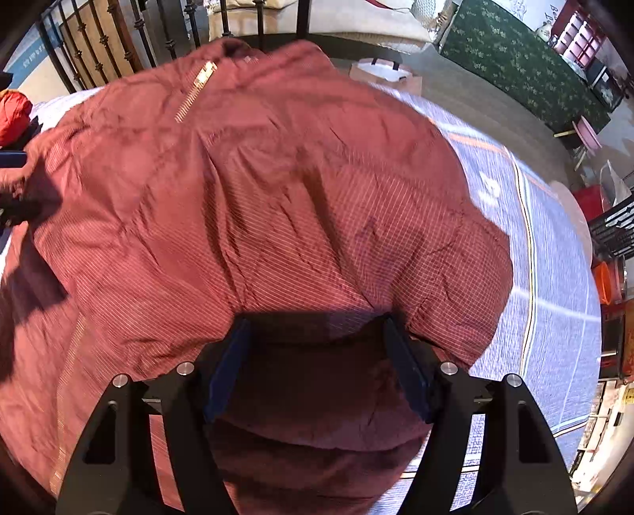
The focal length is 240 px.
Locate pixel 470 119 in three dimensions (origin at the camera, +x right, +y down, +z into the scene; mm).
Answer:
(872, -776, 1009)

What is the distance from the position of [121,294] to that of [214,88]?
193 millimetres

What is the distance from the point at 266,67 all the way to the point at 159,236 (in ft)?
0.593

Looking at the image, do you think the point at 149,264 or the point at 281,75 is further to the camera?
the point at 281,75

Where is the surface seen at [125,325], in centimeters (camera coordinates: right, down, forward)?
(-12.3, 4.4, 11.8)

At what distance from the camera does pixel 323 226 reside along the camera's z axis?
125mm

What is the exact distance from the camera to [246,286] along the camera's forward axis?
123mm

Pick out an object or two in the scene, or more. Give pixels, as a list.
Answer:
- bed [555, 317]

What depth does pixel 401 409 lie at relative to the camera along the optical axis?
0.105 m

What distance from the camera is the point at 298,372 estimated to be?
116 mm

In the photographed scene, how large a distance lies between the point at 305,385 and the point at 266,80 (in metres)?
0.237

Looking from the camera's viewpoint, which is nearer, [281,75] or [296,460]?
[296,460]

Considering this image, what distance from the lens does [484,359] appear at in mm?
132

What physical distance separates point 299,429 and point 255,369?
0.041 m

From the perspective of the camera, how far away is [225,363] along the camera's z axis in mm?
81

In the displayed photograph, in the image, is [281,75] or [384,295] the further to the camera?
[281,75]

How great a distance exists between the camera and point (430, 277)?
0.370 ft

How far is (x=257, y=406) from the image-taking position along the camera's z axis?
0.361ft
